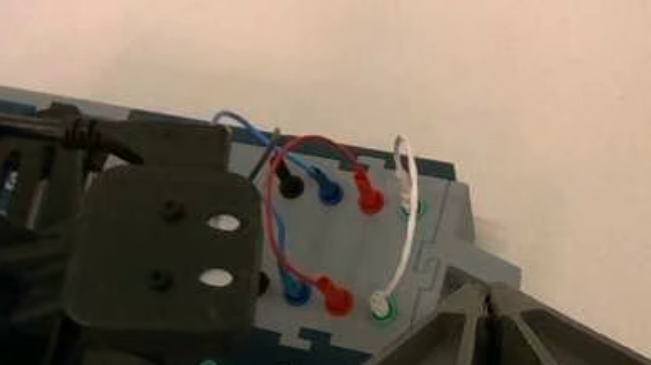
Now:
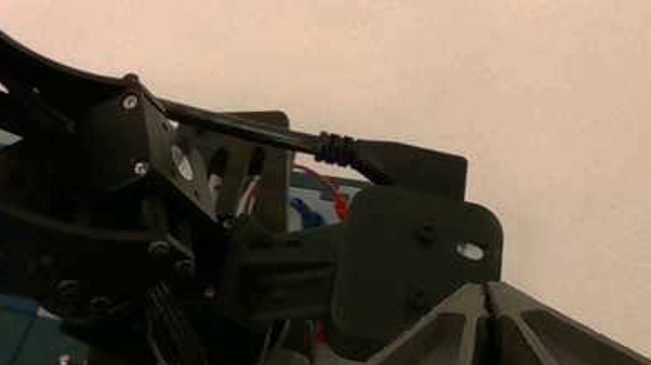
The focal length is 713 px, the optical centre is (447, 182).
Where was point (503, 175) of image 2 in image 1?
[519, 149]
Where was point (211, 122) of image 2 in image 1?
moved
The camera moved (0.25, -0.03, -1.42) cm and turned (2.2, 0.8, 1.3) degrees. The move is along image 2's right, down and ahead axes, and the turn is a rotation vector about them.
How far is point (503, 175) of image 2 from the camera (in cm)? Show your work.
In image 1: (519, 149)
Lens distortion: small
Without the rotation = (519, 149) rotated by (-2.2, -0.8, -1.3) degrees = (508, 175)
Shift in x = 508 − 503 = 5 px, too small to triangulate
Depth ≈ 49.5 cm
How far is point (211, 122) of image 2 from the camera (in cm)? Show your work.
In image 1: it moved, so can't triangulate
Depth ≈ 26.5 cm
